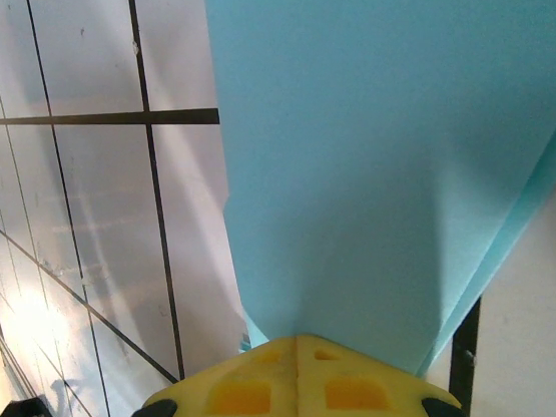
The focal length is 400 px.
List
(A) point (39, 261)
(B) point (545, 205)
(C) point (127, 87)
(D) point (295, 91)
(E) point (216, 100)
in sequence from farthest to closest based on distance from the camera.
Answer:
(A) point (39, 261) > (C) point (127, 87) > (E) point (216, 100) > (D) point (295, 91) > (B) point (545, 205)

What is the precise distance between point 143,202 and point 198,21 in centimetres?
6.8

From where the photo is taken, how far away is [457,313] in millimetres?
63

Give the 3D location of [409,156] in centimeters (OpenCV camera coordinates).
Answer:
(2.1, -0.8, 6.2)

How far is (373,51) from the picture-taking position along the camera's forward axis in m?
0.06

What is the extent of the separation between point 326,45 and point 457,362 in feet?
0.19

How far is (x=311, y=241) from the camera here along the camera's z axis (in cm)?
8.3

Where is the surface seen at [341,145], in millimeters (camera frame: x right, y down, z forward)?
(11, -11, 71)

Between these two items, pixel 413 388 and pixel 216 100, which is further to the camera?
pixel 216 100

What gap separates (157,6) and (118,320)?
141mm

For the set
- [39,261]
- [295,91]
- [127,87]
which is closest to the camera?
[295,91]

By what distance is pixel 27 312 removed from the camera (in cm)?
36.9

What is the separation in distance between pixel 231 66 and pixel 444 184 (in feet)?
0.17

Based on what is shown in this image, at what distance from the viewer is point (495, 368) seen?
61mm

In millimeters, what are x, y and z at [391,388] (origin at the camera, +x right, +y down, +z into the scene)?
(19, 30, 66)

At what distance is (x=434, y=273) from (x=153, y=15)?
9.9 centimetres

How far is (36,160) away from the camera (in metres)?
0.23

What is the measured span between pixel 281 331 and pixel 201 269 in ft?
0.12

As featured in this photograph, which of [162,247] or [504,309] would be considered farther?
[162,247]

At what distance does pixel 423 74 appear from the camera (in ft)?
0.19

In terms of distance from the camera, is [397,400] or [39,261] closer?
[397,400]

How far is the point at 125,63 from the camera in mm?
127

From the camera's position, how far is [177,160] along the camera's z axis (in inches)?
4.61
